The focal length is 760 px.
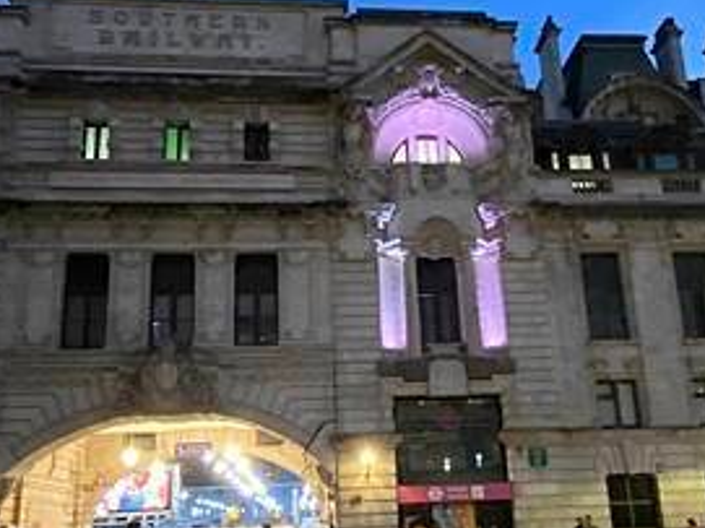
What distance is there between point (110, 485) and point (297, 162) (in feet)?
53.2

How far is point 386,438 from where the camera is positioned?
76.4 feet

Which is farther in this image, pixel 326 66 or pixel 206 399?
pixel 326 66

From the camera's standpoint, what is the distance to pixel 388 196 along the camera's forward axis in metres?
26.0

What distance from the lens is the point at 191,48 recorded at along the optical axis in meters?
27.9

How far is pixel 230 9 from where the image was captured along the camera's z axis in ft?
93.2

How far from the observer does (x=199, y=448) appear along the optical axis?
28.5 meters

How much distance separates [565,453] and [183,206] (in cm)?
1468

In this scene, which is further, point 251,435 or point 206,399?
point 251,435

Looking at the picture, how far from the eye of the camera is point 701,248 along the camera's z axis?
27068 millimetres

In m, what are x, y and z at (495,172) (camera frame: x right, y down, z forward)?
(5.07, -3.18, 26.81)

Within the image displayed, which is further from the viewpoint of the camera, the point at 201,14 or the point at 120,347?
the point at 201,14

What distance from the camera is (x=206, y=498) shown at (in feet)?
228

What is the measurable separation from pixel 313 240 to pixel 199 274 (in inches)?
153

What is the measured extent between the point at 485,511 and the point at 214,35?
19113 millimetres

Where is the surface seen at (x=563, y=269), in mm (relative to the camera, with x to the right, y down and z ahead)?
(7334, 204, 26135)

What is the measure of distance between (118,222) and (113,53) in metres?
6.63

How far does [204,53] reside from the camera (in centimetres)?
2785

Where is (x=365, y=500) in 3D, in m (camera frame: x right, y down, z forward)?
(0.42, 7.24, 22.77)

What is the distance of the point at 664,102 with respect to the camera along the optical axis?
43.5 meters

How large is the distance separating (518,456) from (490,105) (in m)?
12.6
